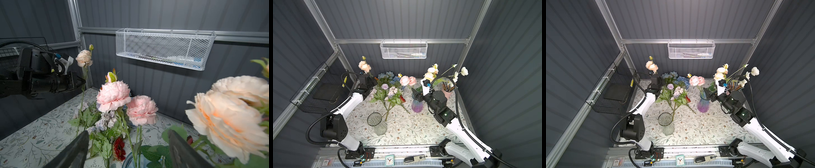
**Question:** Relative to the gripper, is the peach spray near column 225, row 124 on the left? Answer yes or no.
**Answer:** no

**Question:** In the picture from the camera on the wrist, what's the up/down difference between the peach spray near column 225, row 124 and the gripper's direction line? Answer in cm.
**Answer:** up by 1.1

